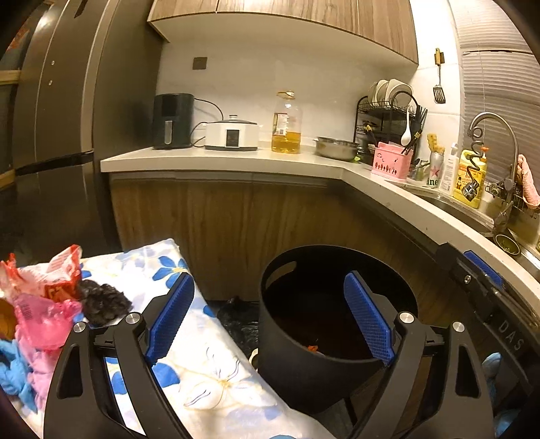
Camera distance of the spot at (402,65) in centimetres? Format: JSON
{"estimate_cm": 84}
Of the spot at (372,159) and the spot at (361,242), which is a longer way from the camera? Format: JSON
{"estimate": "spot at (372,159)"}
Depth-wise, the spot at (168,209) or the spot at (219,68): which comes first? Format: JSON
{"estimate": "spot at (168,209)"}
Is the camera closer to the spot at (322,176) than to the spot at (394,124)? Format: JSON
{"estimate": true}
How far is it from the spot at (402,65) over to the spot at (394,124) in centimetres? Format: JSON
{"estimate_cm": 44}
